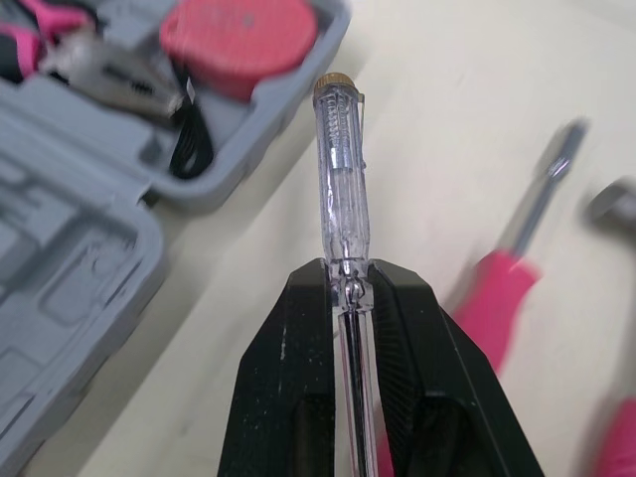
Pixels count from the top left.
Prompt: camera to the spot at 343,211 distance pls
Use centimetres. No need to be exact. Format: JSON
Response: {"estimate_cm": 10}

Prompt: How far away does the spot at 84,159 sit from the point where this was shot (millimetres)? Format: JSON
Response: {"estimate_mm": 125}

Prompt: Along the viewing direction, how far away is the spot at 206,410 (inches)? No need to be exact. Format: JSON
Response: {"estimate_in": 4}

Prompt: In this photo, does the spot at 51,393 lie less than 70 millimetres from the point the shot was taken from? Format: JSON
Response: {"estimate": false}

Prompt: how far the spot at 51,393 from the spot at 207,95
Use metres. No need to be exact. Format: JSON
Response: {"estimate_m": 0.11}

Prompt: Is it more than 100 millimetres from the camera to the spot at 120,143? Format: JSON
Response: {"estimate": true}

